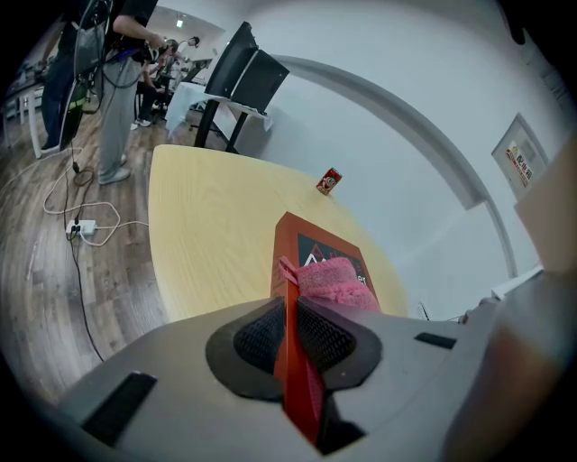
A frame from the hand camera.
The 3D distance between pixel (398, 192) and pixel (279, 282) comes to 1110 mm.
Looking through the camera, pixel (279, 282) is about 129 mm away.
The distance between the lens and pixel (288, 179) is 367 mm.
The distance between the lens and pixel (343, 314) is 70 mm.
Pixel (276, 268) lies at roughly 149 mm from the camera.
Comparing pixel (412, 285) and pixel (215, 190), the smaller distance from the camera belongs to pixel (215, 190).
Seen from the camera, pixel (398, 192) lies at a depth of 823 mm.
